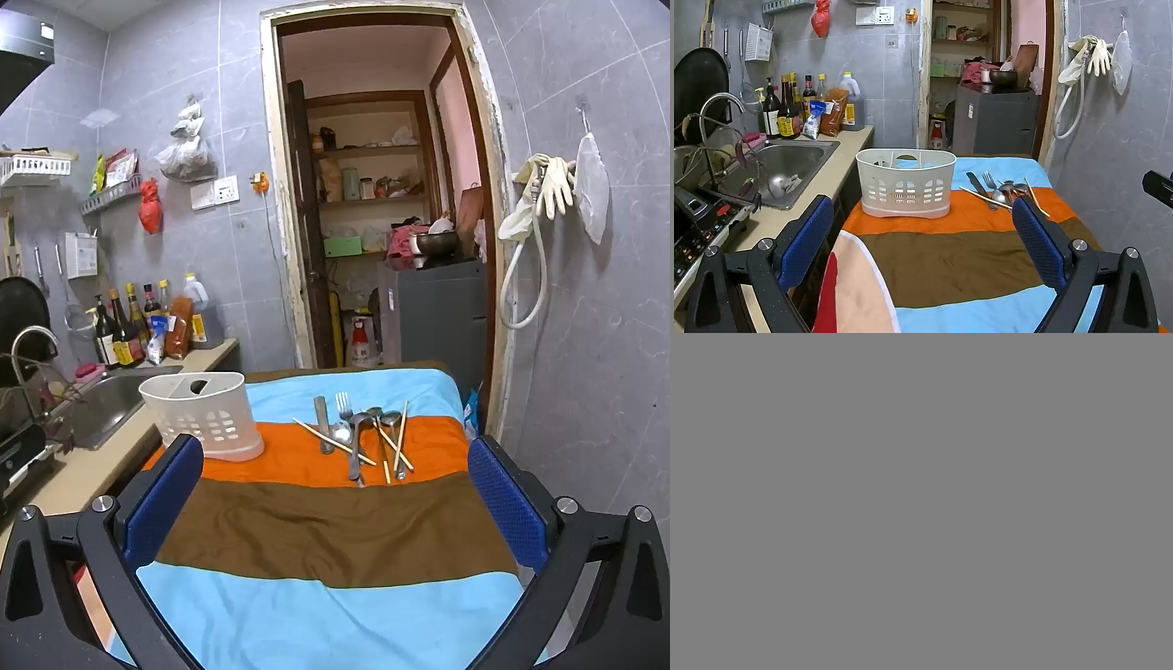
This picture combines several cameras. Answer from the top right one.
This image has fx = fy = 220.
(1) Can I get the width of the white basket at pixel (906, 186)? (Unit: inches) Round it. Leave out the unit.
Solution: 7
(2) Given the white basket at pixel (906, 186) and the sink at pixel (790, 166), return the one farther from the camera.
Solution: sink
